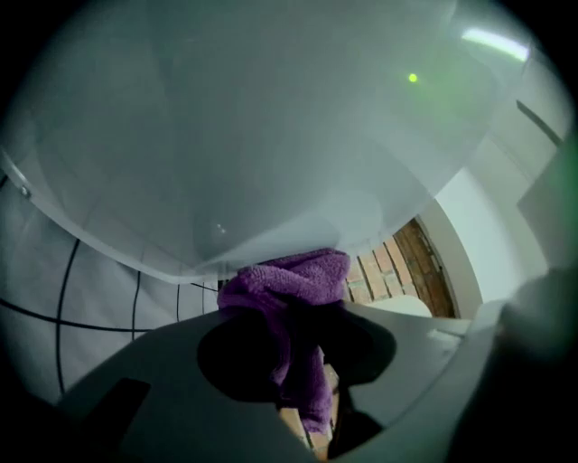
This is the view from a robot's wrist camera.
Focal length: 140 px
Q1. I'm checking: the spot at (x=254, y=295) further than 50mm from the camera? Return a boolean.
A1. true

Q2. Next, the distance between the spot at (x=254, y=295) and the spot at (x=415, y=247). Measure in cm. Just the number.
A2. 57.1

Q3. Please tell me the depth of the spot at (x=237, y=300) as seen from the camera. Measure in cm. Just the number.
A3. 6.1

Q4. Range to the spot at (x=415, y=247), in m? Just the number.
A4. 0.392

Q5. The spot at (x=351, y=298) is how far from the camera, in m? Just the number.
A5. 0.303

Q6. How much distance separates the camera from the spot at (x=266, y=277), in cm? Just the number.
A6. 6.2

